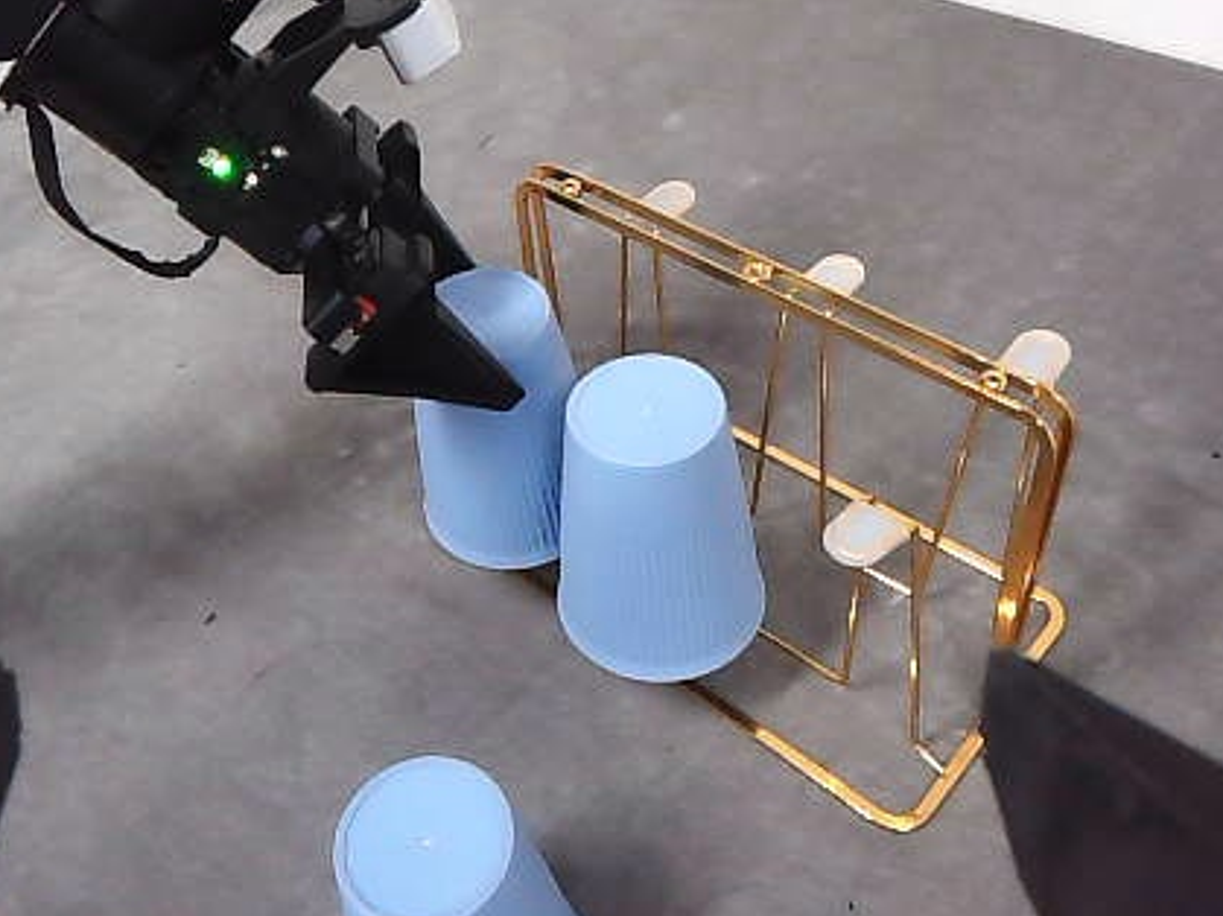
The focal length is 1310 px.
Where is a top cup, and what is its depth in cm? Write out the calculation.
Pixel: (491, 462)
Edges: (478, 563), (505, 270)
Apparent span = √((505 - 478)² + (563 - 270)²) = 294 px
True span ≈ 12.6 cm
Distance from the camera = focal length × true span / apparent span = 1310 × 12.6 / 294 = 56.1 cm
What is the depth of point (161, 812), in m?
0.540
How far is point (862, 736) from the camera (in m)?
0.518
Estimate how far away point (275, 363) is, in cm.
72.0
